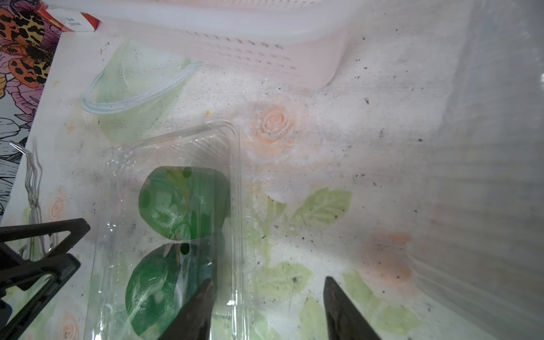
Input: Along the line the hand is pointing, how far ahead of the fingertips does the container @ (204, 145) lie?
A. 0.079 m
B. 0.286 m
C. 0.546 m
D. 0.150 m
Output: D
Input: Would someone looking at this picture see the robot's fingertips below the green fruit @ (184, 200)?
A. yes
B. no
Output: A
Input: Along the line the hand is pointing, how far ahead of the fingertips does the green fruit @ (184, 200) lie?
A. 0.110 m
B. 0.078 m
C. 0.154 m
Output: B
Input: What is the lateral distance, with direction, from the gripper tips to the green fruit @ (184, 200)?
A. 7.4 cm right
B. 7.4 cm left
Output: B
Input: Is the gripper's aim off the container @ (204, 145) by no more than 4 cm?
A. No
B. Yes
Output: A
